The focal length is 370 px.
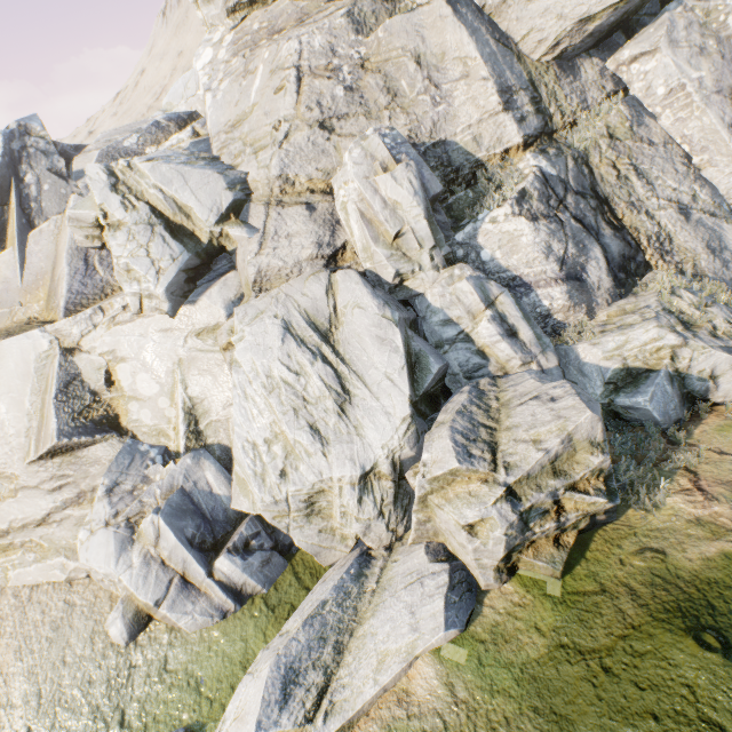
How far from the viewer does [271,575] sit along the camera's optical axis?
328 inches

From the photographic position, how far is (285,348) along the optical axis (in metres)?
8.72

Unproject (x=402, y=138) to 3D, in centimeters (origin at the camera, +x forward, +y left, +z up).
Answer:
(948, -93, 588)

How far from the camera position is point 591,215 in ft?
32.5

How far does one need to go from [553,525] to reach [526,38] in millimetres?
13478

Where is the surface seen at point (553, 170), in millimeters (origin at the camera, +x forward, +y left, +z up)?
(9953, -5085, 5303)

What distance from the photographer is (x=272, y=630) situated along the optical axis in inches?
296

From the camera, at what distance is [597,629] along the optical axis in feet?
17.5

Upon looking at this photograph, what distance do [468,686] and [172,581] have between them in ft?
21.5

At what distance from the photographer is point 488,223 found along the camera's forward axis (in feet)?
31.3

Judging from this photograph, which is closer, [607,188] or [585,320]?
[585,320]

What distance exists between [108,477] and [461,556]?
8812 mm

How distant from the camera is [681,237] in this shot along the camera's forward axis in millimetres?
10117

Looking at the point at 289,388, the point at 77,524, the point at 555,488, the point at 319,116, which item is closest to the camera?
the point at 555,488

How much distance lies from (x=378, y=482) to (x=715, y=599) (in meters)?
5.24

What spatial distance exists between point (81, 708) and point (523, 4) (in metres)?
20.5

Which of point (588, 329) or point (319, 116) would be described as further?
point (319, 116)

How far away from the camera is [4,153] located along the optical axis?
13422 mm

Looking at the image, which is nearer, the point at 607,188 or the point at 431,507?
the point at 431,507

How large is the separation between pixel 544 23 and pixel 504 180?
5094 mm

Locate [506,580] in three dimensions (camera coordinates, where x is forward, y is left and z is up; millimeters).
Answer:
(6316, -2418, -3701)

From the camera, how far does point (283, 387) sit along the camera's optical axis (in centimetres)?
827

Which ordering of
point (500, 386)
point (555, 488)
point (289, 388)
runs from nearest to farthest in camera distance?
point (555, 488) → point (500, 386) → point (289, 388)
